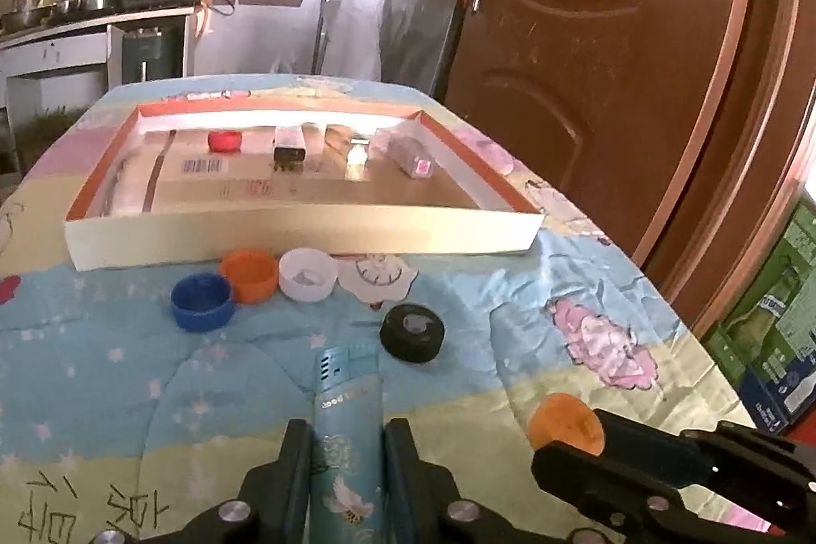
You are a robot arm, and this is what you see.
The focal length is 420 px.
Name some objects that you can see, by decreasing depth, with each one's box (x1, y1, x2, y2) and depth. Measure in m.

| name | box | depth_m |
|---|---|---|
| red bottle cap | [208, 130, 242, 153] | 0.310 |
| shallow cardboard box | [65, 97, 542, 270] | 0.249 |
| white bottle cap | [279, 248, 338, 303] | 0.213 |
| orange bottle cap | [219, 249, 279, 305] | 0.203 |
| blue bottle cap | [170, 272, 235, 332] | 0.191 |
| black bottle cap | [379, 303, 445, 364] | 0.187 |
| orange bottle cap | [527, 393, 606, 455] | 0.137 |

